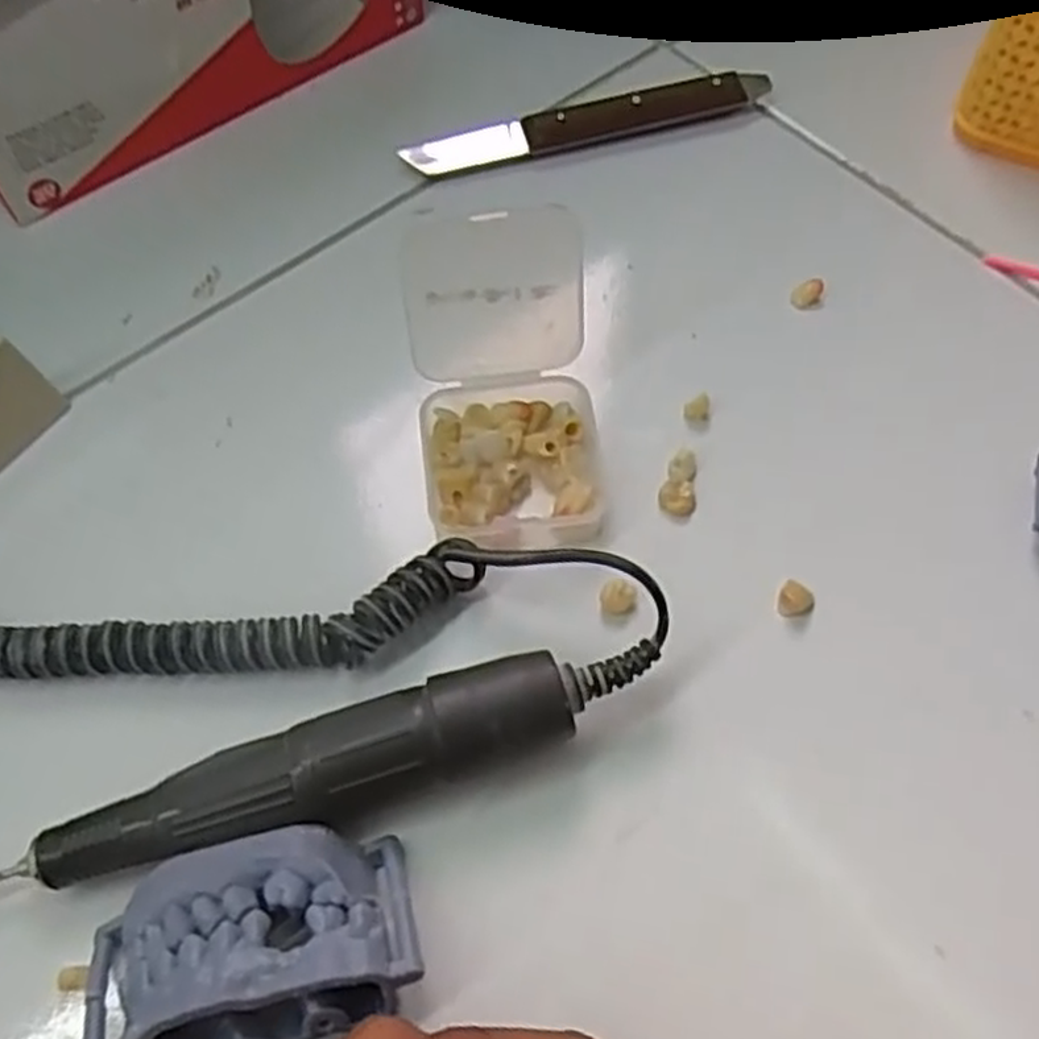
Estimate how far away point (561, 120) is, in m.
0.377
